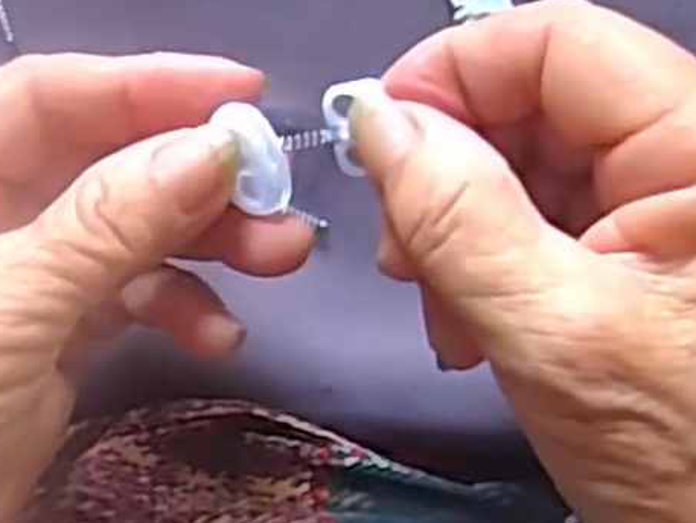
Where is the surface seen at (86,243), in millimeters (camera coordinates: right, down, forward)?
(-48, -3, 201)

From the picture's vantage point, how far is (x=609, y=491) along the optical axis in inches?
7.41

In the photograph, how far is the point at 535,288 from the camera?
18.0 centimetres

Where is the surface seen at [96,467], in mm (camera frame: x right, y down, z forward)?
(-56, 45, 249)

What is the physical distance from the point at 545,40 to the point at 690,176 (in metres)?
0.034

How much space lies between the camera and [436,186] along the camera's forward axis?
18.7 cm

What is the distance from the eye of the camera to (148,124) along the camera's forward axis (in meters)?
0.212

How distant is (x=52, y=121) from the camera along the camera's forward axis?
0.212 metres

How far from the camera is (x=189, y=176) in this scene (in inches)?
8.17

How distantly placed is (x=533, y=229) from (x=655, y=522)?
0.049 meters

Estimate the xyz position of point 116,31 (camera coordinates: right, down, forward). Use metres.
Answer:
(-0.056, -0.056, 0.265)

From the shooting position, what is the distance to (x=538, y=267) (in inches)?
7.16

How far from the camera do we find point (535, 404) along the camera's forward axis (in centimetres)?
18.4

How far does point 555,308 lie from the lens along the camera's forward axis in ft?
0.587

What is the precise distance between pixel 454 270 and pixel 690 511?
0.168 feet
